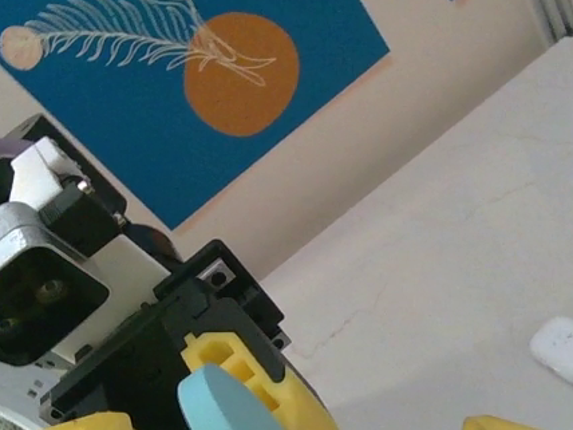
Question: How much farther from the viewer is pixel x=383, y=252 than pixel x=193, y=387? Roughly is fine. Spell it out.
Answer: Five hundred forty-two millimetres.

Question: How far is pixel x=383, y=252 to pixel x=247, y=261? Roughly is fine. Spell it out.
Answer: Two hundred sixty millimetres.

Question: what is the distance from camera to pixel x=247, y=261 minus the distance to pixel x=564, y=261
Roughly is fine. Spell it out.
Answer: Three hundred fifty-one millimetres.

